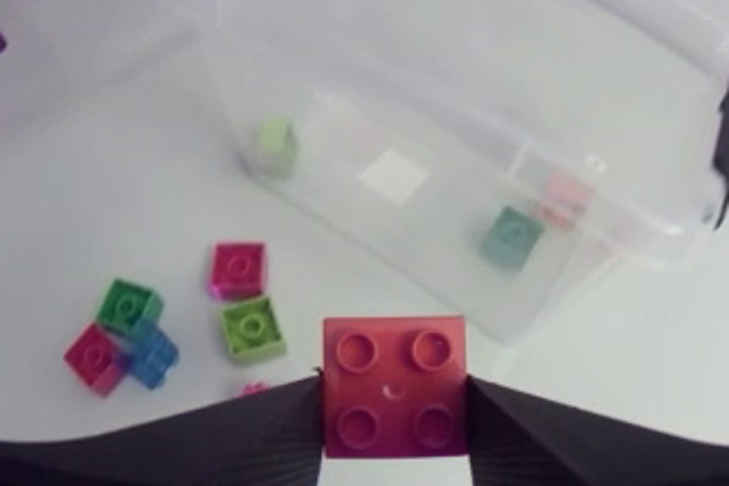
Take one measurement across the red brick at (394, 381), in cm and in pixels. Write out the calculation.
Actual span ≈ 2.9 cm
Endpoints: (394, 318), (394, 457)
Span in pixels = 457 - 318 = 139 px
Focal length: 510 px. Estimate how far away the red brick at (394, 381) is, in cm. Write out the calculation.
Depth = focal length × actual span / span in pixels = 510 × 2.9 / 139 = 10.6 cm
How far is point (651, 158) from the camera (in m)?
0.308
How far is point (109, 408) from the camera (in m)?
0.265
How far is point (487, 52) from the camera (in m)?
0.335
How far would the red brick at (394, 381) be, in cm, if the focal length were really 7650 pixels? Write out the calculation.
Depth = focal length × actual span / span in pixels = 7650 × 2.9 / 139 = 159.6 cm
